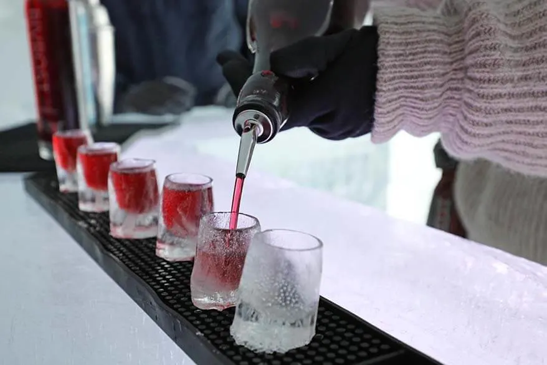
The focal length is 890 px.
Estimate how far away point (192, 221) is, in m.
0.763
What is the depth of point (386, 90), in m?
0.783
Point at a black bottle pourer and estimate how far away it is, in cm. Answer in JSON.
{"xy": [259, 114], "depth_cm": 67.1}
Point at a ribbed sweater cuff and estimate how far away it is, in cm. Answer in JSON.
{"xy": [417, 72], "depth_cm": 77.8}
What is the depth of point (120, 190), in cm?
82.8
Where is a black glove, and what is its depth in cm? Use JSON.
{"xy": [323, 80], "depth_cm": 77.0}
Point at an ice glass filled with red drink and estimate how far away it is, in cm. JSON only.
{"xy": [220, 259], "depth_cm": 66.4}
